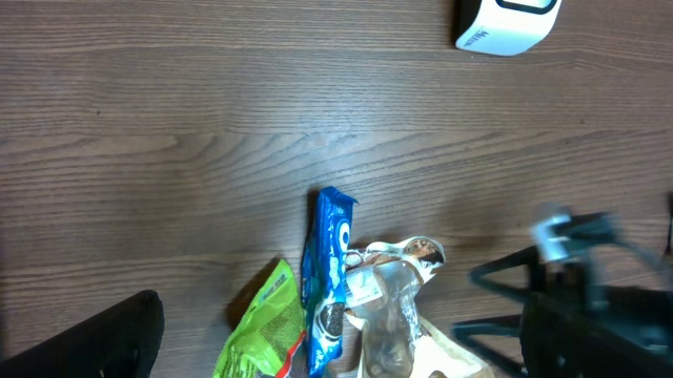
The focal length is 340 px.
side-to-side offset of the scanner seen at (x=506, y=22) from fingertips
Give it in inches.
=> 6.8 in to the right.
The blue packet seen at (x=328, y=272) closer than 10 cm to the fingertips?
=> No.
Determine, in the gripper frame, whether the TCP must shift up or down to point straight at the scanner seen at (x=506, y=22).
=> Up.
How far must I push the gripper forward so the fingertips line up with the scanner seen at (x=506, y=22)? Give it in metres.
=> 0.318 m.
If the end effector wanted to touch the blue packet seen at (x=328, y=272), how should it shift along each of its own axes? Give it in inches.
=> 0.3 in to the left, then 5.7 in down, then 7.6 in forward.
